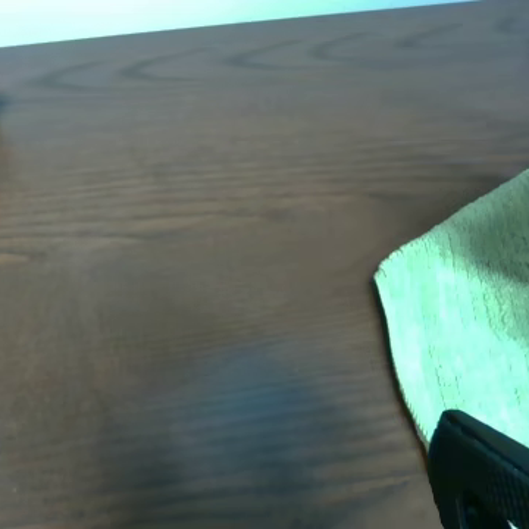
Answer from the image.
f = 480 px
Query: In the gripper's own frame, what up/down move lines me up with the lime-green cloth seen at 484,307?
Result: Down 6.9 cm
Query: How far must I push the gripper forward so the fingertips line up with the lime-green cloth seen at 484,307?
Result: ~16.4 cm
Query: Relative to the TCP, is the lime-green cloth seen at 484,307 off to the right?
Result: Yes
